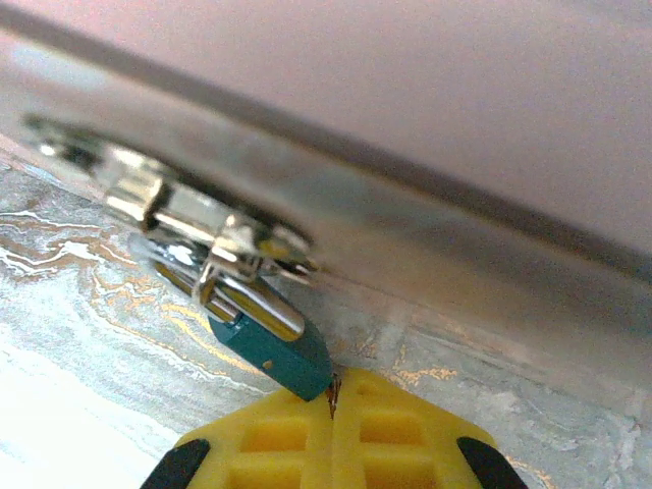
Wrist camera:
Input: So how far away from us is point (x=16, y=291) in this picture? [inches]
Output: 4.0 inches.
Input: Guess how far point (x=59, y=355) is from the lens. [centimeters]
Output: 9.8 centimeters.
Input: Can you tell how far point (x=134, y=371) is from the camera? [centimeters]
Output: 9.8 centimeters.
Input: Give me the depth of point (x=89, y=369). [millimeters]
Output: 98 millimeters.
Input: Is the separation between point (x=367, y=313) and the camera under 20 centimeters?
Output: Yep.
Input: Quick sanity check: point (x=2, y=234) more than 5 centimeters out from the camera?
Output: Yep.
